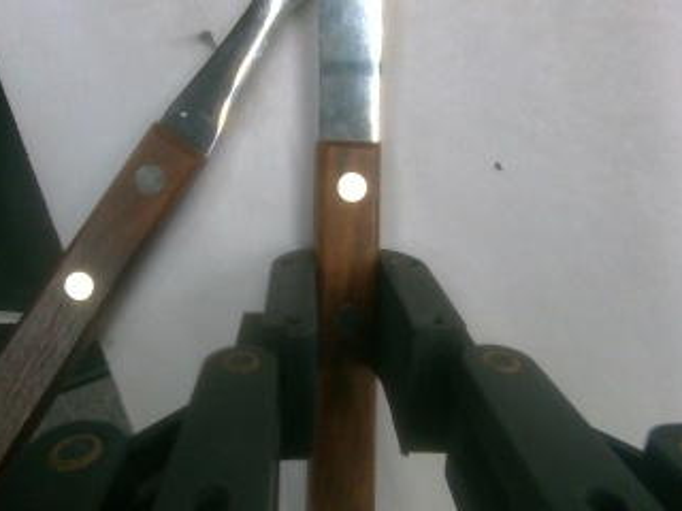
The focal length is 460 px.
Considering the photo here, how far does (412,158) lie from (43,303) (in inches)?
3.54

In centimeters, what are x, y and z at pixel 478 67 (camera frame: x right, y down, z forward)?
(3.3, -4.5, 11.4)

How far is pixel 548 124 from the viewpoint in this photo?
118 millimetres

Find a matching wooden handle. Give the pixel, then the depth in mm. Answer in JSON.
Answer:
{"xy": [82, 282], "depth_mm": 96}

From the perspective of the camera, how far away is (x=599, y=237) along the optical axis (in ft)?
0.41

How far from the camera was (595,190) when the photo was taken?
0.403ft

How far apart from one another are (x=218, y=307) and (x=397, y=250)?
46mm

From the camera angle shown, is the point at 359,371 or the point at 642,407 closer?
the point at 359,371

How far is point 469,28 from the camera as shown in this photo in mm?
112

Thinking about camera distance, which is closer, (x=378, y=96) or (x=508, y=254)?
(x=378, y=96)

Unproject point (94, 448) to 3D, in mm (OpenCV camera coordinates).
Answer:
(-31, 24, 55)

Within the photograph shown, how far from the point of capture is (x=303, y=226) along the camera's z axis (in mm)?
112

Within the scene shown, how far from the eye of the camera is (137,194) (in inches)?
3.81

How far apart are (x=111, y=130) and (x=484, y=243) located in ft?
0.31

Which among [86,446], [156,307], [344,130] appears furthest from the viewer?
[156,307]

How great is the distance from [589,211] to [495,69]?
0.143 feet

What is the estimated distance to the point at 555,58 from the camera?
0.12 meters

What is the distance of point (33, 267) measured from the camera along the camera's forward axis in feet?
0.64
